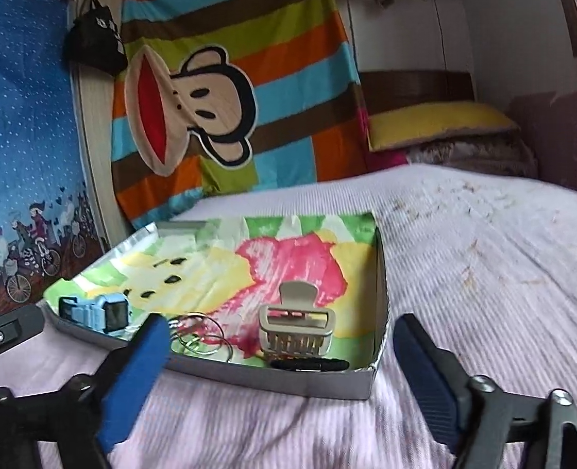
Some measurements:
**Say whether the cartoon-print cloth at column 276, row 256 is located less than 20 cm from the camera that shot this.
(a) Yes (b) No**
b

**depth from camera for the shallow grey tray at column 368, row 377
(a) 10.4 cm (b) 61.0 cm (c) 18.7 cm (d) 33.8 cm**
c

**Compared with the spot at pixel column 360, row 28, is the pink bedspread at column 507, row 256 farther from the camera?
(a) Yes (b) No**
b

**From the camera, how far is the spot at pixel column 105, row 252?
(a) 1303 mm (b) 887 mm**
a

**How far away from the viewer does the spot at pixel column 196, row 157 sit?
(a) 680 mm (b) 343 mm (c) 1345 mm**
c

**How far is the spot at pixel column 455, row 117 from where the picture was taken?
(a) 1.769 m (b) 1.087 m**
b

